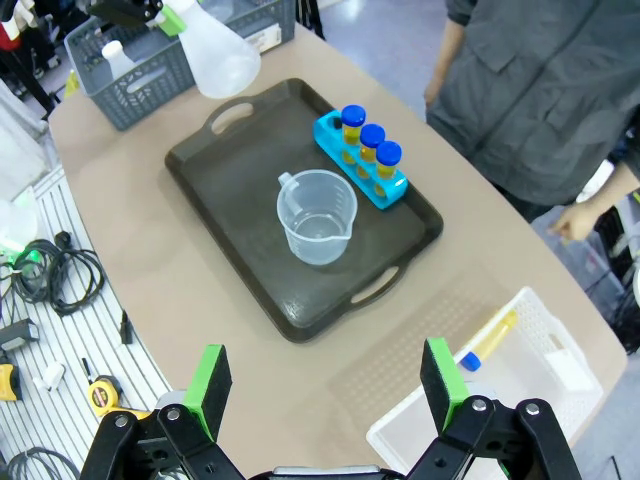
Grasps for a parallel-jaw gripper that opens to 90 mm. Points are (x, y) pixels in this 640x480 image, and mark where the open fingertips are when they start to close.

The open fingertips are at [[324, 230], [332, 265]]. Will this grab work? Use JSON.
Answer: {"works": true}

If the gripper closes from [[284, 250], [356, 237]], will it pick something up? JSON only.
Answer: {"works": true}

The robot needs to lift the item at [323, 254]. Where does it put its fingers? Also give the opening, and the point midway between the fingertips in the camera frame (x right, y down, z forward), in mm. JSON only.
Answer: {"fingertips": [[282, 245], [355, 243]], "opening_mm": 89, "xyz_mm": [-2, -3, 442]}

